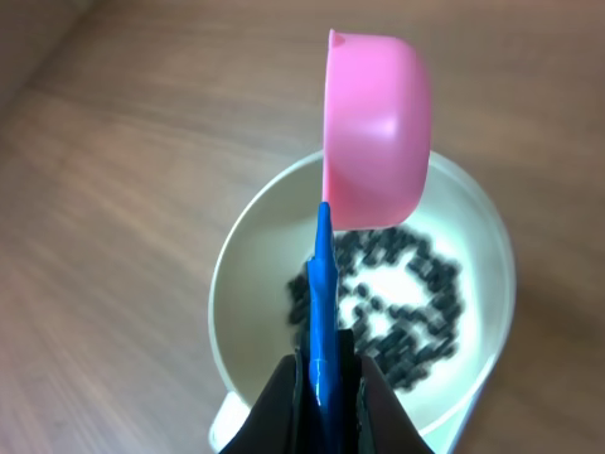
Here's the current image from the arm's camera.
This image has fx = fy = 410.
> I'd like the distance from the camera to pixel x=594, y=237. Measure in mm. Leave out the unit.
259
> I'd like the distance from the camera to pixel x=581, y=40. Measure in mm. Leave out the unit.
316
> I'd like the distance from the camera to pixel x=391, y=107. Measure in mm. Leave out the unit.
119
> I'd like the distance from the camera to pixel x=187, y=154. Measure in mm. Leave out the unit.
476
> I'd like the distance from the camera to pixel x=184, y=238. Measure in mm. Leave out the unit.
425
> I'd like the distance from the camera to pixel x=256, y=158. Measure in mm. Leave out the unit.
425
